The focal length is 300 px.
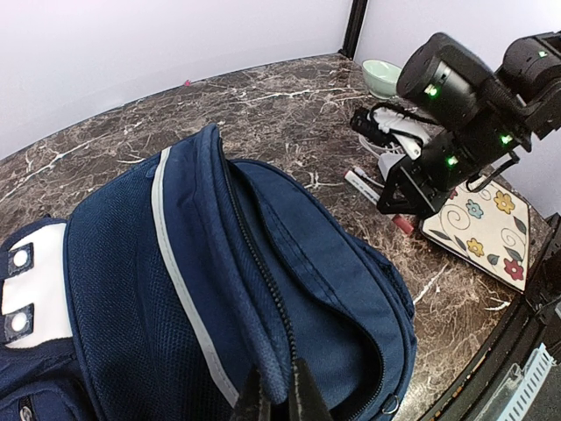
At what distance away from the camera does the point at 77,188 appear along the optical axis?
404 millimetres

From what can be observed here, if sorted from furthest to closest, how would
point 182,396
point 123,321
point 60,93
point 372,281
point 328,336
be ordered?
1. point 60,93
2. point 372,281
3. point 328,336
4. point 123,321
5. point 182,396

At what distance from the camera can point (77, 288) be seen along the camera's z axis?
15.4 cm

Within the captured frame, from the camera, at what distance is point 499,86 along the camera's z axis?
17.5 cm

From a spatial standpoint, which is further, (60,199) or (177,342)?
(60,199)

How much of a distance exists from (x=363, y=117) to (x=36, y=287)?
0.353 meters

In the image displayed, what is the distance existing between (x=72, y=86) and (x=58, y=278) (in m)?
0.485

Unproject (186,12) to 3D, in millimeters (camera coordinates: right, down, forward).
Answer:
(-177, -405, 504)

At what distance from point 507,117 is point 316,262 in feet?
0.648

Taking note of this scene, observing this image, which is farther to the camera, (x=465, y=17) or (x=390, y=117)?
(x=465, y=17)

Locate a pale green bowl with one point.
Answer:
[382, 75]

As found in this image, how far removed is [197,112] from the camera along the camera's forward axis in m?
0.532

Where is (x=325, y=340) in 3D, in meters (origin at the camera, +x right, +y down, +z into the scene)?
(0.032, 0.078, 0.169)

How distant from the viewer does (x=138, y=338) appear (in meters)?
0.141

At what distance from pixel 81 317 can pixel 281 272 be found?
0.131m

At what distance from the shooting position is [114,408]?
117 millimetres

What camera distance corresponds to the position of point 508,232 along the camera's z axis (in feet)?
1.303

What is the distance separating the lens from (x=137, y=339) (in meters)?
0.140
